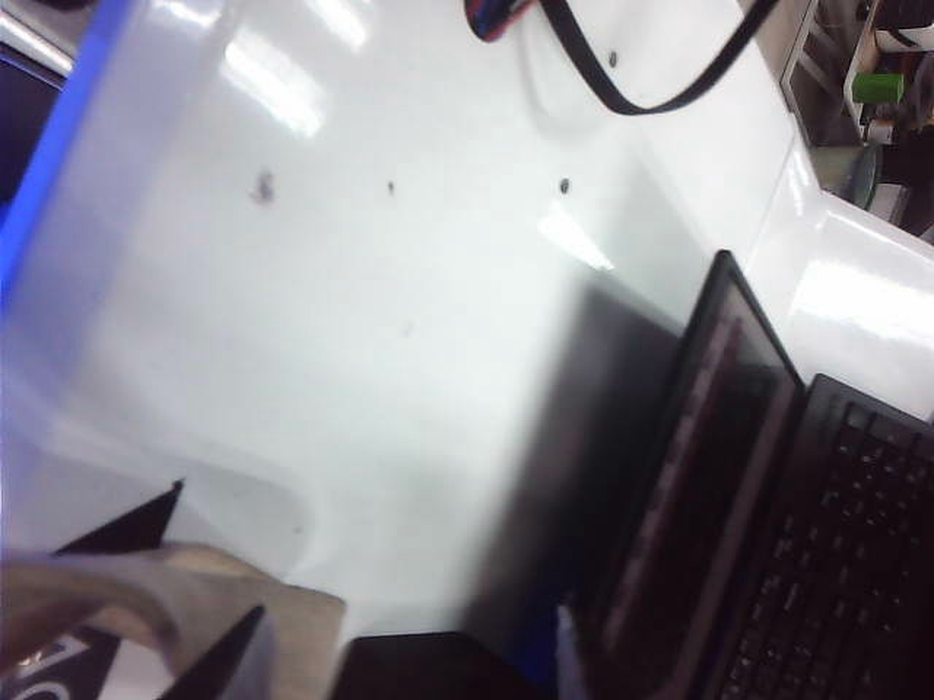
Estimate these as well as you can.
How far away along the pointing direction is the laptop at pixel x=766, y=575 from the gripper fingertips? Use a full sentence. Looking down the gripper's axis, the fingertips are behind the laptop at pixel x=766, y=575 by 0.240 m.
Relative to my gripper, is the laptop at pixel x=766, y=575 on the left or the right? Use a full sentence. Aligning the TCP with the laptop at pixel x=766, y=575 requires a shift to the right.
